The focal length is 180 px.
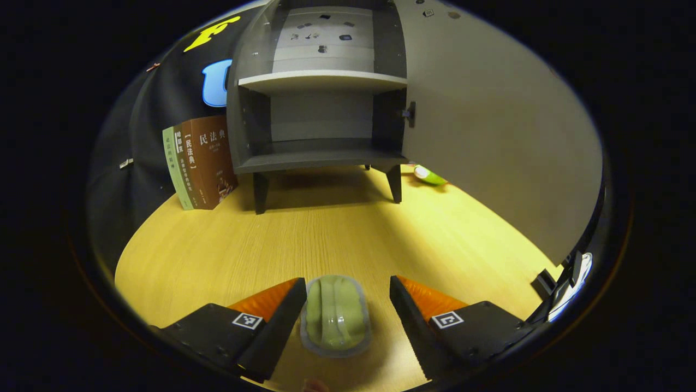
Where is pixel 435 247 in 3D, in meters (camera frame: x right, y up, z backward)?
(0.166, -0.110, -0.289)

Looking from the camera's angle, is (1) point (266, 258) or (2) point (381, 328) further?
(1) point (266, 258)

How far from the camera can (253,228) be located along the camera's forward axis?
0.324 metres

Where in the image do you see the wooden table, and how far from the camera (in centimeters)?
(227, 246), 26.8 centimeters

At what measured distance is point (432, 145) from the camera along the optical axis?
26.1 cm

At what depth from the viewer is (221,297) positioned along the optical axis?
6.53 inches

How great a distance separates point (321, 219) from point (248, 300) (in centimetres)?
28.1

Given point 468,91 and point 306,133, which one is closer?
point 468,91

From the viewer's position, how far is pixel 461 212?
39.2cm

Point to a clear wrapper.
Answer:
[336,316]

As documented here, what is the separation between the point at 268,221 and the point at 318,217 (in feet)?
0.372

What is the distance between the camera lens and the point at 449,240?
30.2cm

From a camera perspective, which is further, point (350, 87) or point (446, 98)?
point (350, 87)

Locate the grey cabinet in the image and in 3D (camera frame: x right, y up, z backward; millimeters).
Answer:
[320, 155], at (-57, 97, -355)

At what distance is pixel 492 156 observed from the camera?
152 millimetres

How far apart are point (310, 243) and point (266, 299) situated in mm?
206

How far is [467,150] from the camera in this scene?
19.1cm

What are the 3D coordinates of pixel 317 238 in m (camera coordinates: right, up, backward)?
(-0.056, -0.089, -0.313)

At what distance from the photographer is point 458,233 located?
32.2cm

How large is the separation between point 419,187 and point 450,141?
0.314 metres
